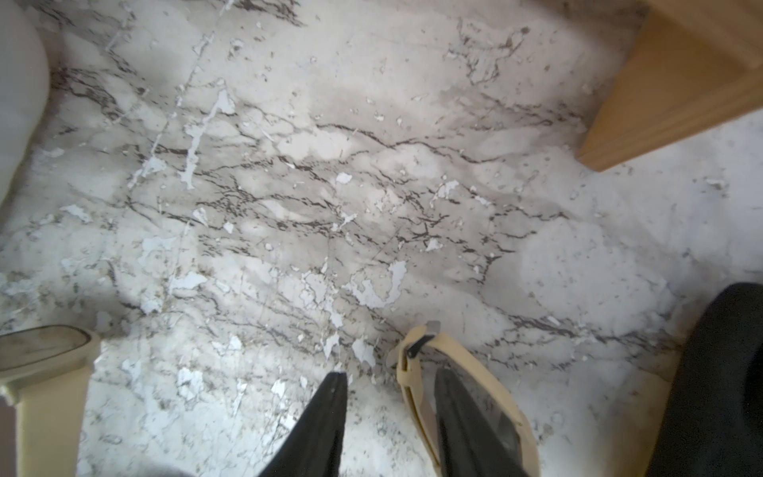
How far is it, along the gripper's heading, from the fingertips to the beige strap at (443, 343)? Measure in cm.
Answer: 2.1
Should you shift left or right to be lined up with the beige strap at (443, 343)?
Answer: right
